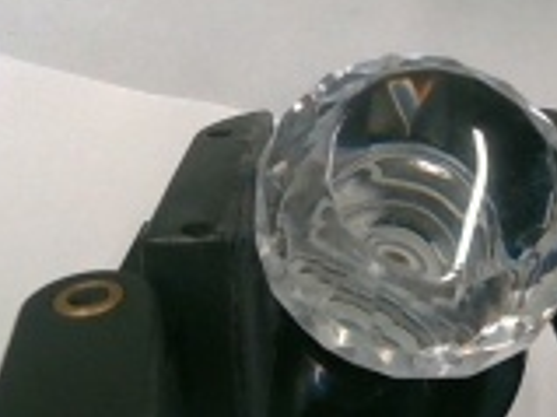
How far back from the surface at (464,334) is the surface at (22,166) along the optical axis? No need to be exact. 0.05 meters
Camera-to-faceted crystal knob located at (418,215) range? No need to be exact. 0.10 meters
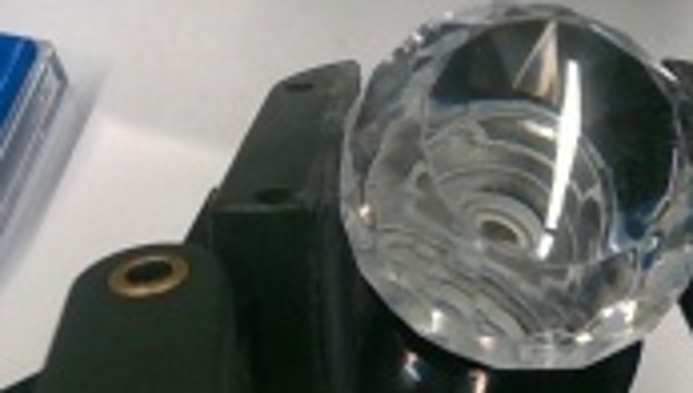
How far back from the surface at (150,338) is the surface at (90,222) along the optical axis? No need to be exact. 0.11 meters
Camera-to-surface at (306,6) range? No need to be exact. 0.21 meters
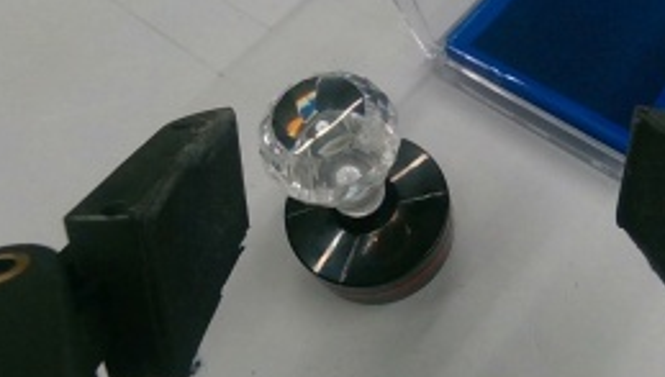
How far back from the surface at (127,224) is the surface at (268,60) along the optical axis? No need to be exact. 0.17 meters
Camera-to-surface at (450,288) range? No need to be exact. 0.18 meters
